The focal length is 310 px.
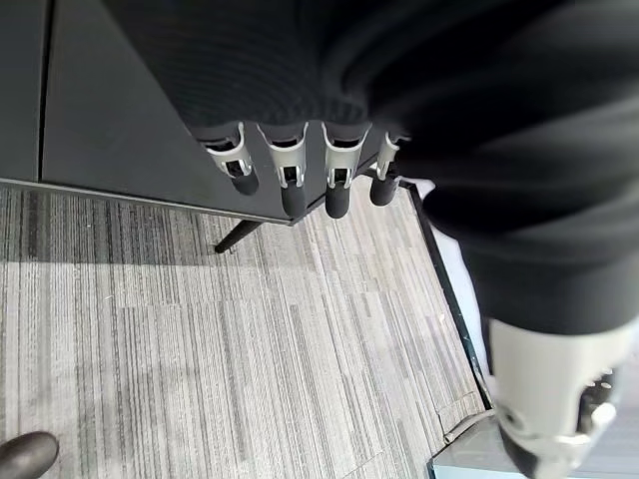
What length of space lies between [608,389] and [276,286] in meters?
0.818

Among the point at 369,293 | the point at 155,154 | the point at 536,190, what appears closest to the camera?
the point at 536,190

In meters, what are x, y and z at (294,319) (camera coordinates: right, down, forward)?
(-0.087, 0.171, 0.861)

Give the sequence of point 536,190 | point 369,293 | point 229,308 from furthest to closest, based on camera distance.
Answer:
point 369,293, point 229,308, point 536,190

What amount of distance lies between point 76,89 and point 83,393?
490 millimetres

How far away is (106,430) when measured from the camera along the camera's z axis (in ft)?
1.704

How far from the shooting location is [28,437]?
448 millimetres

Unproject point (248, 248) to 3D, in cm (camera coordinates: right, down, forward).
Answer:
(-21.1, -2.5, 85.1)

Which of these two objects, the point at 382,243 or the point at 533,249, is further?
the point at 382,243

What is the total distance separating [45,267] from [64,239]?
62 mm

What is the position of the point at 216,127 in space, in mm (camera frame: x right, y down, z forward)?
(-31, -37, 89)

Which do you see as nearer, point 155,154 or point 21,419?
point 155,154

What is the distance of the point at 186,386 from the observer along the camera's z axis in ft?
2.039

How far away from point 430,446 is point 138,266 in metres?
1.000

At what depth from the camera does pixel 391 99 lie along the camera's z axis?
0.055 metres

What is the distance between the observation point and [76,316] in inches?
21.68

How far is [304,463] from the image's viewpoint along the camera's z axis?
28.38 inches

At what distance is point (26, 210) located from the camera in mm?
560

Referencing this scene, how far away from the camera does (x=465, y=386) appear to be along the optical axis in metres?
1.276

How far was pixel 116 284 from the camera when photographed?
61.0 centimetres

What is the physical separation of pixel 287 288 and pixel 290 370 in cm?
22.1

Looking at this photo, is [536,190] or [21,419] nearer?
[536,190]

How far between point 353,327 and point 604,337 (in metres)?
0.962
